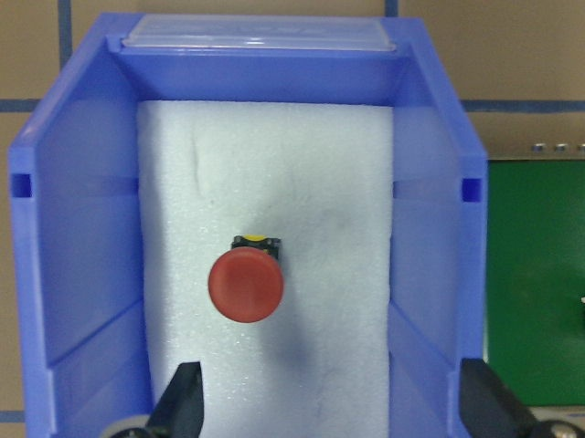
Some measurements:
side shift to align with the green conveyor belt at [535, 326] ... right: 5 in
fingers to the red cap at [247, 283] forward along the gripper's pointing direction ... 2 in
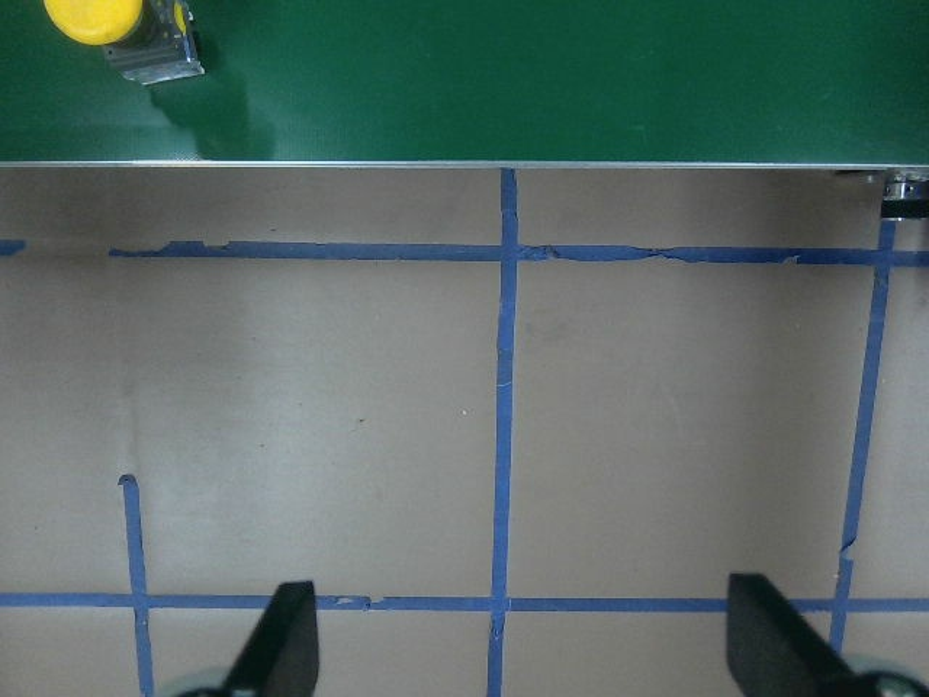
side shift to align with the yellow button at [95, 22] ... left: 7 in
fingers to the yellow button at [95, 22] forward along the gripper's pointing direction ... 6 in
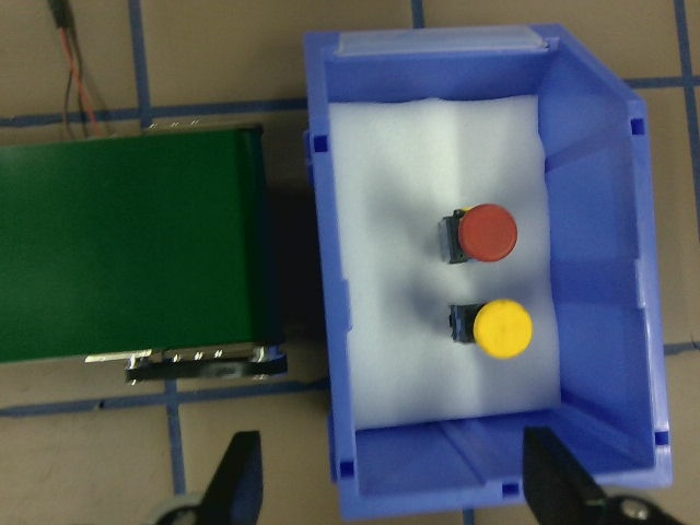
side shift to align with the red cap at [487, 234] ... right: 3 in
fingers to the yellow button at [504, 328] forward along the gripper's pointing direction ... 7 in
